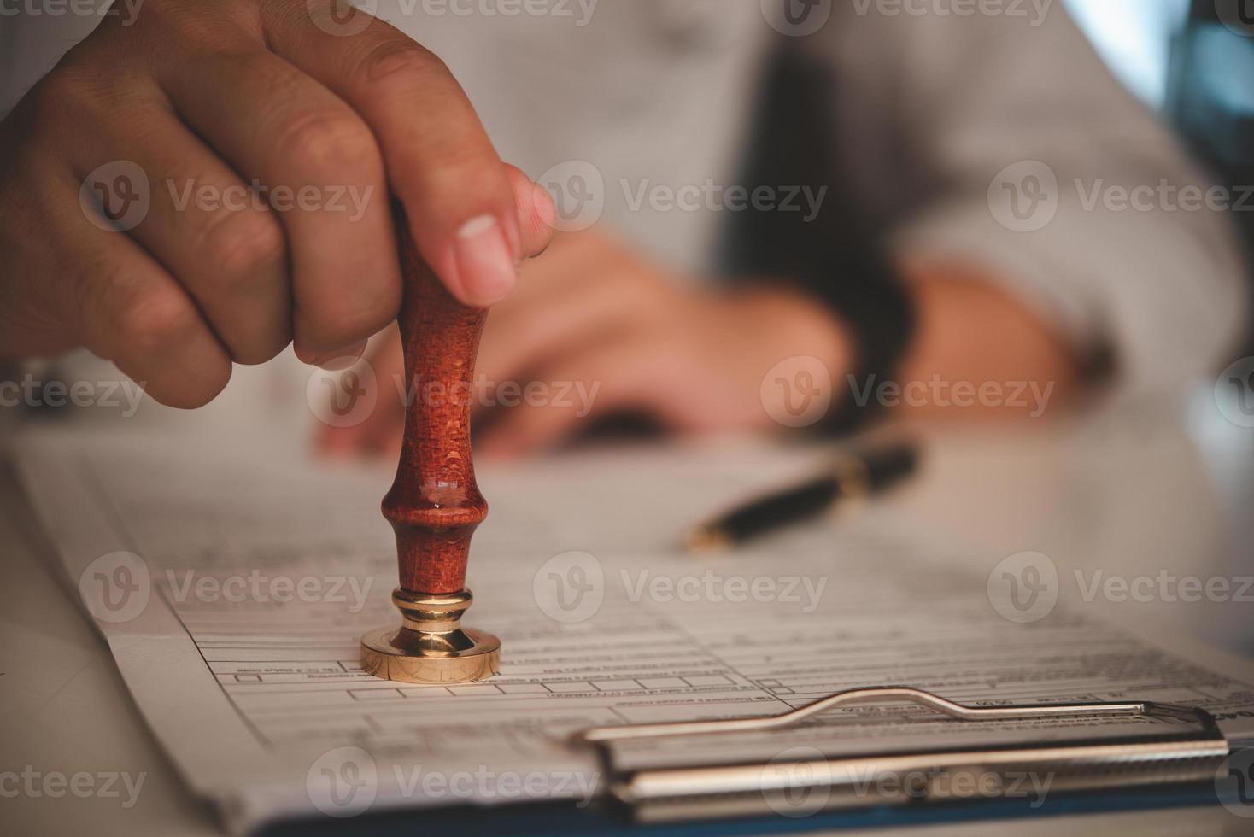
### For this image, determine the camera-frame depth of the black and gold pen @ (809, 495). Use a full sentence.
The range from the camera to the black and gold pen @ (809, 495) is 15.9 inches.

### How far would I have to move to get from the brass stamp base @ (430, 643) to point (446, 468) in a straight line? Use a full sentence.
Measured in 3D, the distance from the brass stamp base @ (430, 643) to point (446, 468) is 1.2 inches.

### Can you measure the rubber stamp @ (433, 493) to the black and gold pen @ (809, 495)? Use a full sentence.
In the real scene, the rubber stamp @ (433, 493) and the black and gold pen @ (809, 495) are separated by 6.2 inches, point to point.

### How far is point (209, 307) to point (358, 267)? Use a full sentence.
As the crow flies, point (209, 307) to point (358, 267) is 1.3 inches.

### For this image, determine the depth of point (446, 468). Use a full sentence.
Looking through the camera, point (446, 468) is about 10.7 inches away.

